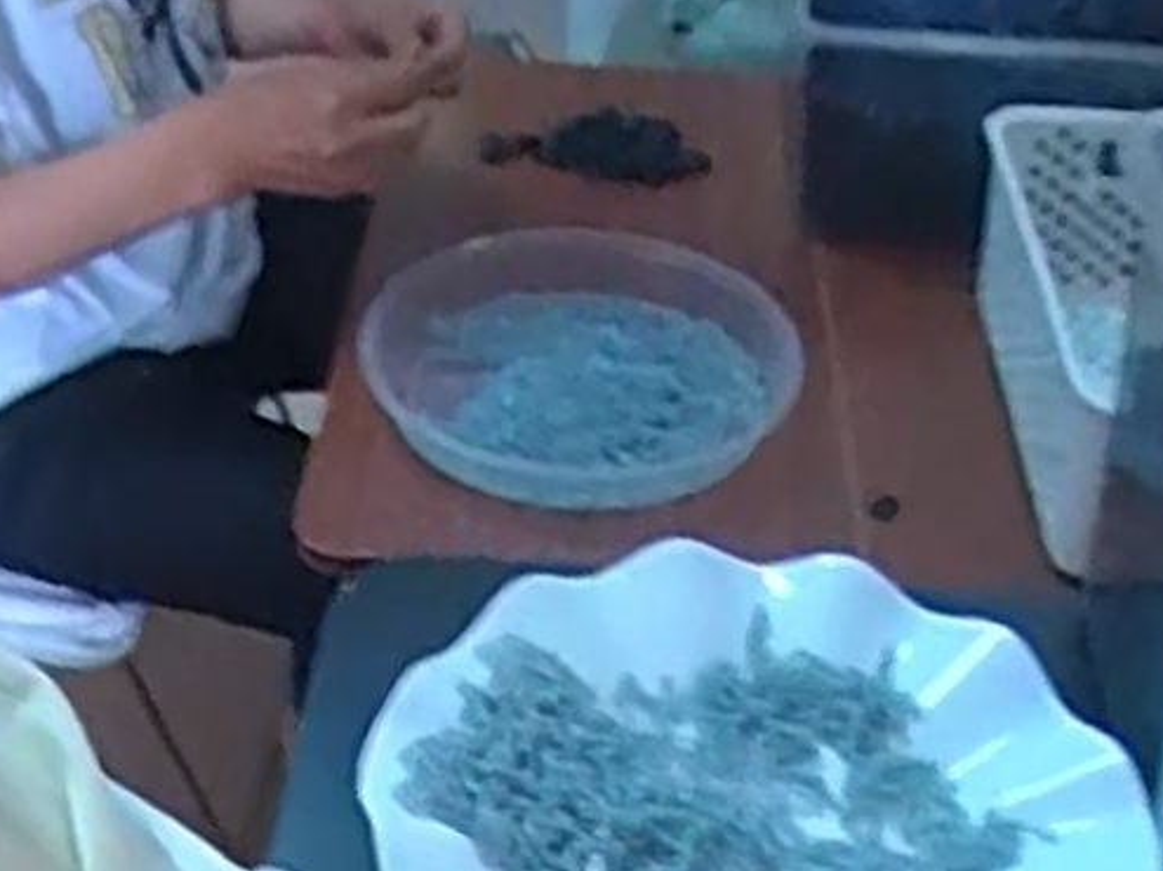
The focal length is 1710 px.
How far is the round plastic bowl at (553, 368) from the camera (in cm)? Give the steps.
Endpoints: (358, 368), (804, 368)
Actual size ≈ 24.7 cm
Size in pixels = 804 - 358 = 446 px
Distance from the camera = focal length × actual size / size in pixels = 1710 × 24.7 / 446 = 94.7 cm
